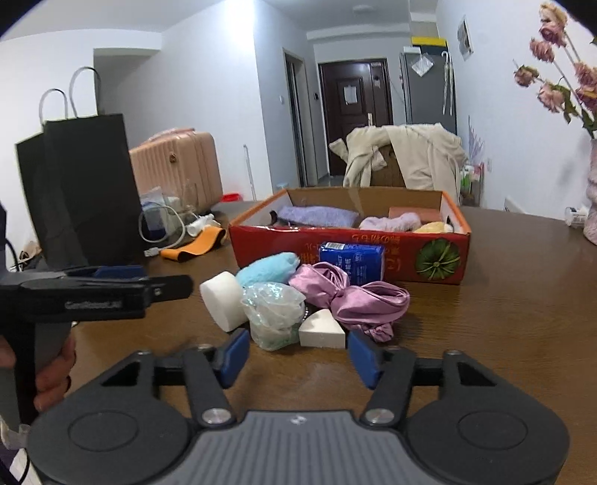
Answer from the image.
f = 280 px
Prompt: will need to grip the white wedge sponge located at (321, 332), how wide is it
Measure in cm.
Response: about 4.1 cm

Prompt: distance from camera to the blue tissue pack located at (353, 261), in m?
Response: about 0.317 m

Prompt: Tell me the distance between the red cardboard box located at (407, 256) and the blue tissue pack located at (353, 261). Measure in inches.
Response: about 2.8 in

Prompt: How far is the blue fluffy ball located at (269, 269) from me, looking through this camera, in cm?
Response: about 30.4 cm

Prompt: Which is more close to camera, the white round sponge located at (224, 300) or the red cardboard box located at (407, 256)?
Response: the white round sponge

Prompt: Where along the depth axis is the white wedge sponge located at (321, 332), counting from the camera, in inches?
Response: about 10.0 in

